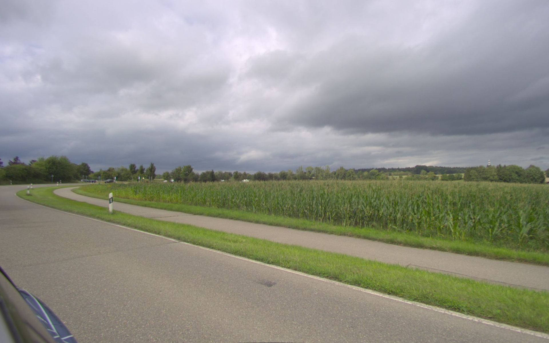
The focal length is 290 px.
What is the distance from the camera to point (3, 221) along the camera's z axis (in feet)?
36.8

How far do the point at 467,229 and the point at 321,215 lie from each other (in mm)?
5430

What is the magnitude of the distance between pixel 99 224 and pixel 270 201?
30.3 feet

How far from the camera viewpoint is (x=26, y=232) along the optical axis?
8403 millimetres

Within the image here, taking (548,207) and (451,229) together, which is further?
(548,207)

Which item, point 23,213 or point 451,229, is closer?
point 451,229

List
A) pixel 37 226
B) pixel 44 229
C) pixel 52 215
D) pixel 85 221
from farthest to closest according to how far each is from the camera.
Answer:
1. pixel 52 215
2. pixel 85 221
3. pixel 37 226
4. pixel 44 229

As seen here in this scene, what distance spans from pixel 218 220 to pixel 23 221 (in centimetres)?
781

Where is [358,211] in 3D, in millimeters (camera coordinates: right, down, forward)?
(3663, 1650, 11789)

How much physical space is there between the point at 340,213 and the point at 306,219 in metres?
3.21

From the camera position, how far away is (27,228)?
364 inches

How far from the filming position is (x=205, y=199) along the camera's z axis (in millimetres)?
18984

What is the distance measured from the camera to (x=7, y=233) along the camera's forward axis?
27.2 feet

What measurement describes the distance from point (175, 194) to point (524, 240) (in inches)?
878

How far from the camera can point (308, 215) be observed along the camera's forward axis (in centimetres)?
1513

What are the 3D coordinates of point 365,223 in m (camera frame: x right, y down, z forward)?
(4.09, 2.20, 12.29)

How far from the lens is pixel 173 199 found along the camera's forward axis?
21570 mm

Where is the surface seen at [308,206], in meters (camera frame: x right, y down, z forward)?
(1.80, 1.63, 13.33)

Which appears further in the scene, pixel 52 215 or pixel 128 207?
pixel 128 207

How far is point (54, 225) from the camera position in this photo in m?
9.91

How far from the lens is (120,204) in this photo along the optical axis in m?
24.6

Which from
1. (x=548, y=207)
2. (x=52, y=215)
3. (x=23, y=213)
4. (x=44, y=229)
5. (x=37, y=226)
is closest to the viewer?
(x=44, y=229)

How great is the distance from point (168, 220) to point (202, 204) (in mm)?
4992
